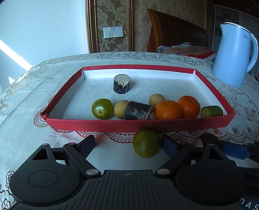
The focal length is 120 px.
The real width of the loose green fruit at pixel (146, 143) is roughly 34mm.
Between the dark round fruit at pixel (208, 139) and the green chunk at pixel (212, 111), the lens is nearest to the dark round fruit.
